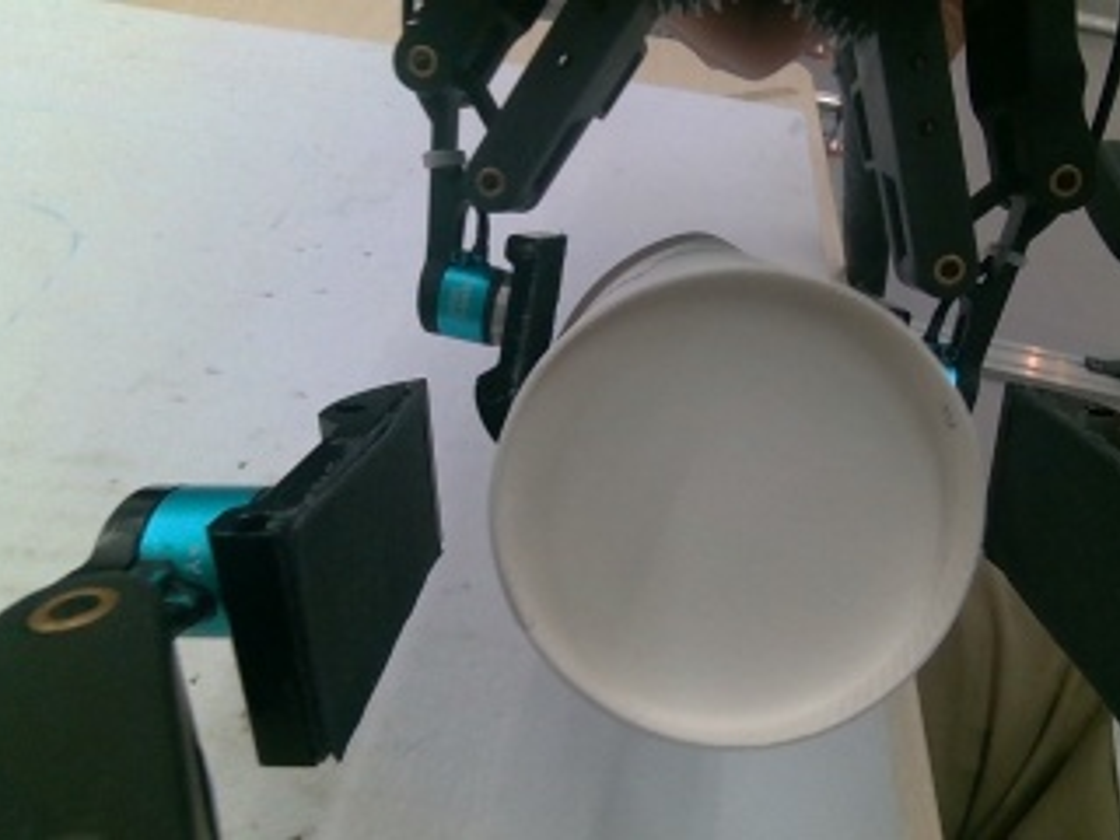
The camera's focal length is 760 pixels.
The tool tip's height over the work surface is 112 millimeters.
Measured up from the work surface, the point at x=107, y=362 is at 0 millimeters.
